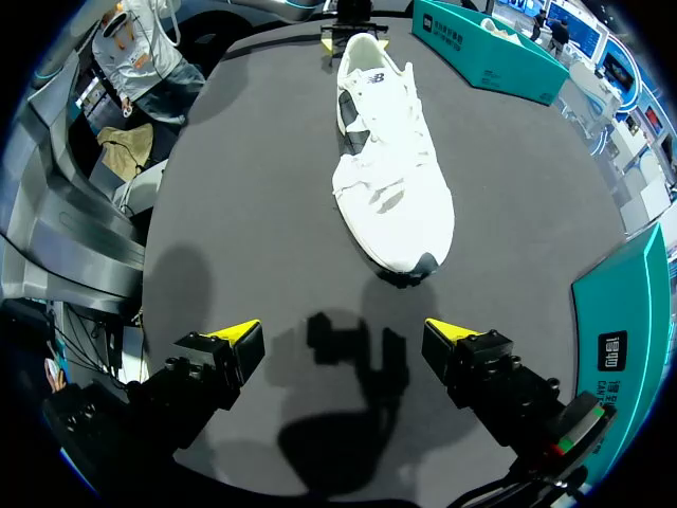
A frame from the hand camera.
Judging by eye, the spot at pixel [294, 310] is twenty-one centimetres from the camera.
Comparing the spot at pixel [336, 331] and the spot at pixel [163, 214], the smaller distance from the camera belongs to the spot at pixel [336, 331].
Comparing the spot at pixel [348, 204] and the spot at pixel [211, 84], the more distant object is the spot at pixel [211, 84].
The z-distance from the camera to the spot at pixel [310, 115] is thirty centimetres.
The camera sees the spot at pixel [354, 257] at a depth of twenty-two centimetres.
The spot at pixel [163, 214] and the spot at pixel [294, 310] sit about twenty-seven centimetres from each other.
